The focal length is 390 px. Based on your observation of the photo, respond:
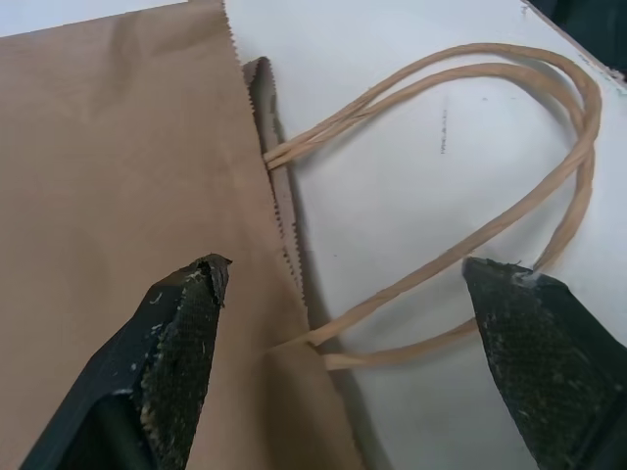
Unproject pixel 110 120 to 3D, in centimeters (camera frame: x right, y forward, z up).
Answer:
(-7.7, 14.5, 4.4)

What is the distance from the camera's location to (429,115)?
0.13 m

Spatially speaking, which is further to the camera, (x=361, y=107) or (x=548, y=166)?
(x=361, y=107)

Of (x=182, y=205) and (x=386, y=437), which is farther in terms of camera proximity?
(x=182, y=205)

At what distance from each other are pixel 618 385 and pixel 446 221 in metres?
0.07

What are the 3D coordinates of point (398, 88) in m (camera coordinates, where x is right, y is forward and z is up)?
(0.030, 0.135, 0.052)

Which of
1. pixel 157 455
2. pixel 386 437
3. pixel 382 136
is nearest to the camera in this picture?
pixel 157 455

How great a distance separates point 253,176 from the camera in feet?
0.45

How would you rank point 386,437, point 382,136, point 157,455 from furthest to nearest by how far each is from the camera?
point 382,136 → point 386,437 → point 157,455

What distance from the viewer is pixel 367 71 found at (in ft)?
0.46

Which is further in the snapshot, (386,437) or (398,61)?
(398,61)

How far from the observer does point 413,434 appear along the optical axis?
0.10 meters

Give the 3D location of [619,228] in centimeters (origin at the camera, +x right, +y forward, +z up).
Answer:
(7.8, 9.7, 0.2)

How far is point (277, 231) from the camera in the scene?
131 mm

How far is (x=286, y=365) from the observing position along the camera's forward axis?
112mm

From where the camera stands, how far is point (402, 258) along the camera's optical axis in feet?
0.39

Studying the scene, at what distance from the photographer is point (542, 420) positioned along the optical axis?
0.07m

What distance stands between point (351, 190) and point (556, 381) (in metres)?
0.08

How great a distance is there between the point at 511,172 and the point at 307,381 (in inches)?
3.35

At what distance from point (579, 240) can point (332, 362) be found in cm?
7.5

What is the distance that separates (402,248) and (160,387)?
3.20 inches

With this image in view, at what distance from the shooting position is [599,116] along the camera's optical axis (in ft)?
0.34
